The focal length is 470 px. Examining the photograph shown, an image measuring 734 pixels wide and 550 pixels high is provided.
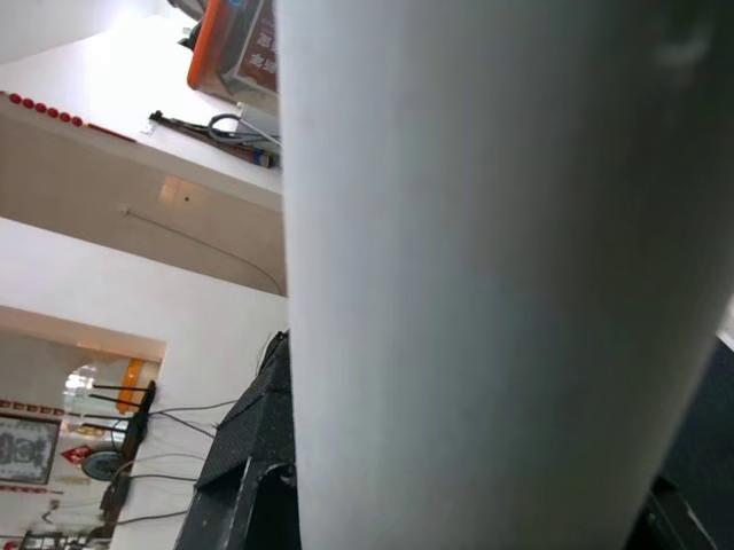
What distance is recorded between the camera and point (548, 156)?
0.146ft

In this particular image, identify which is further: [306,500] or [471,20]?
[306,500]

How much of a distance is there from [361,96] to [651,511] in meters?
0.067

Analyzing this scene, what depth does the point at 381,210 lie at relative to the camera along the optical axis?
0.160 ft

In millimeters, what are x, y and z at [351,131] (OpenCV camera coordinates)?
(-2, -14, 48)

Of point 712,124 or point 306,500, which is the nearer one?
point 712,124

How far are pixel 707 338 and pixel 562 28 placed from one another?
1.66 inches

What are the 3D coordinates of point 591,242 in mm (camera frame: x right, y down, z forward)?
(23, -3, 47)

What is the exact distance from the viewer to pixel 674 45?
0.041m

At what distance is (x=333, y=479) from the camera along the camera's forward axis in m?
0.061

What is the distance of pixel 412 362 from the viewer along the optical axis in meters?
0.052

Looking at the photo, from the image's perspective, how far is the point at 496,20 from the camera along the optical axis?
0.136ft

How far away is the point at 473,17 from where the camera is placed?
0.042 meters

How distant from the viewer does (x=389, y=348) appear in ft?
0.172

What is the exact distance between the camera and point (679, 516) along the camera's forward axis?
0.205 ft

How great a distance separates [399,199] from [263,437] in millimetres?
42

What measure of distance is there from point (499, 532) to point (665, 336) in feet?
0.104

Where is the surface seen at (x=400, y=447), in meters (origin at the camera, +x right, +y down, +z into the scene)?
(0.004, 0.022, 0.056)

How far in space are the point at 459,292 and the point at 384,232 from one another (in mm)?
10

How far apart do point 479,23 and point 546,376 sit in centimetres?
3.7
